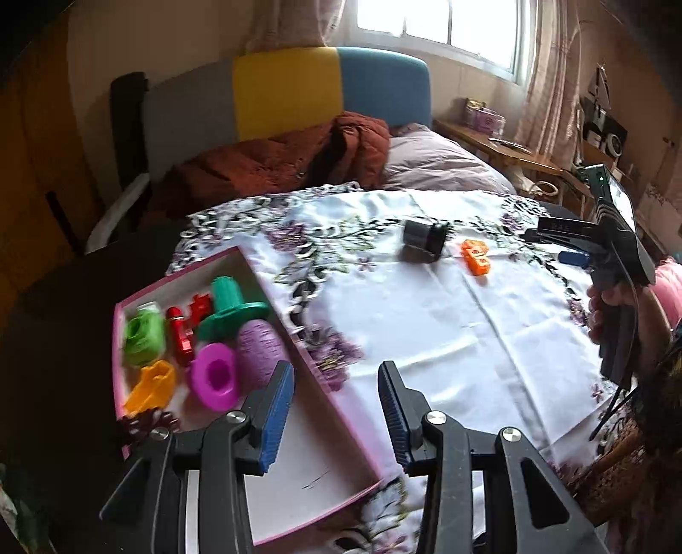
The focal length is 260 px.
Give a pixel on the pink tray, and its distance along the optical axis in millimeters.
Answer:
(332, 405), 177 millimeters

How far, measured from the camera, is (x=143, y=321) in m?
0.213

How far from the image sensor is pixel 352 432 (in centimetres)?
16.3

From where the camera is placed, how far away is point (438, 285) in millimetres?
302

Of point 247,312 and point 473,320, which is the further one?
point 473,320

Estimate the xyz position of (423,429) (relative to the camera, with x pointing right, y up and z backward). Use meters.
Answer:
(0.029, -0.043, -0.074)

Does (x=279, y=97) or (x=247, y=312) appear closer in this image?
(x=247, y=312)

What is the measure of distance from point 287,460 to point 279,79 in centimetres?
97.0

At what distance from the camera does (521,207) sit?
469 mm

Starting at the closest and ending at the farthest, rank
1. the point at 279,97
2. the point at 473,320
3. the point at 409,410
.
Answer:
1. the point at 409,410
2. the point at 473,320
3. the point at 279,97

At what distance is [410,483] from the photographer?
0.511 ft

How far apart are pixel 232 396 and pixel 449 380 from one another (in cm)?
19.3

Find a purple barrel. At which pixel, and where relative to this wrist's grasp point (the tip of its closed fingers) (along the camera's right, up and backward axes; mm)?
(260,345), offset (-62, -5, -80)

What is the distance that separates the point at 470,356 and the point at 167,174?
911 millimetres

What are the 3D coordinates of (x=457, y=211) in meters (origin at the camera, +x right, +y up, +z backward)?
(0.224, 0.159, -0.425)

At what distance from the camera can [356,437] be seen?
0.160m

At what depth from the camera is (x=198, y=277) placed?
0.943 feet

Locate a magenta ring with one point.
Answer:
[213,379]

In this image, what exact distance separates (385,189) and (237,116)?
0.558 meters

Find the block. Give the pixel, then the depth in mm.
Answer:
[475, 257], 317 mm

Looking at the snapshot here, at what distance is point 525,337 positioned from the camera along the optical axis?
24.9 centimetres
